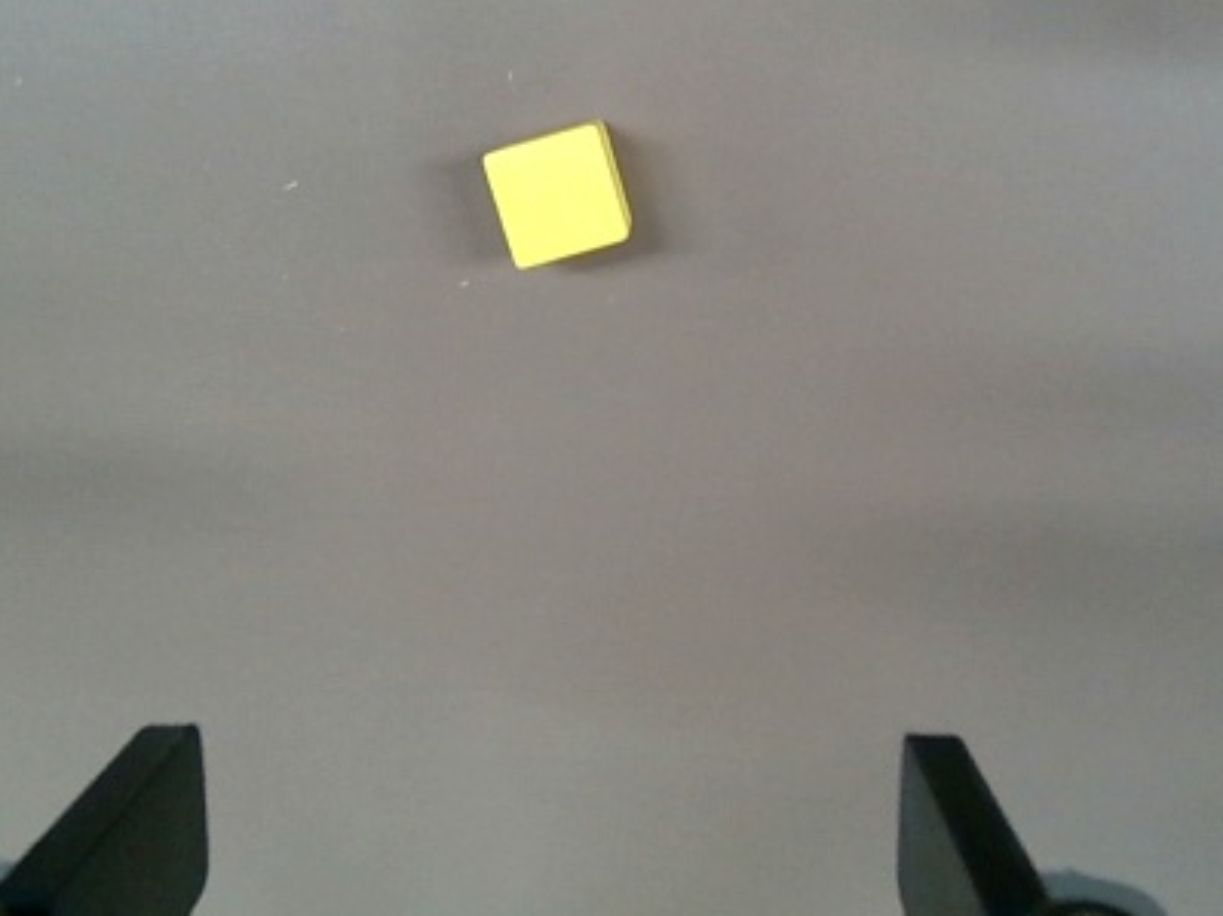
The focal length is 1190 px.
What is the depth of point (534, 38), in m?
0.522
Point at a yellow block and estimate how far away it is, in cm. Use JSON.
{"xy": [556, 188], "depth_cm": 48.8}
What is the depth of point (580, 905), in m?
0.625
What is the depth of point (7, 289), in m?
0.556
